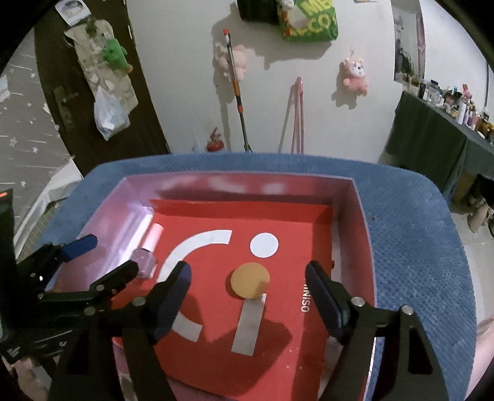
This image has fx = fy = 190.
Prompt: With x increasing rightward in the image, would sorting the list [the round tan disc, the bottle @ 145,262] by descending x leave it unchanged?
A) yes
B) no
Response: A)

Prompt: Seen from the camera, does reaching the round tan disc from its left put the hand between the bottle @ 145,262 and the round tan disc?
A) no
B) yes
Response: B)

